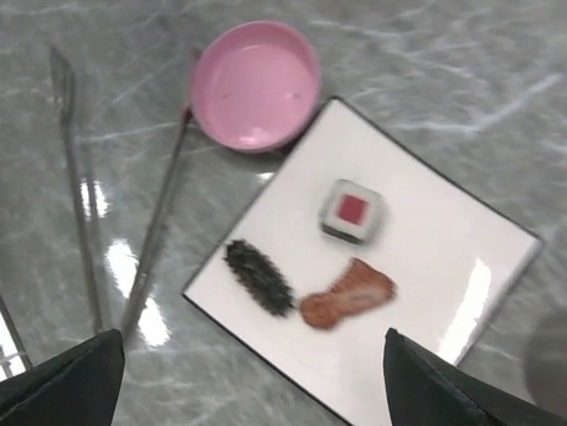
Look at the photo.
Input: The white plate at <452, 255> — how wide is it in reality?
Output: That'd be about 21.3 cm.
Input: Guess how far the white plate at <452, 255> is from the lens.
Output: I'd say 40.8 cm.
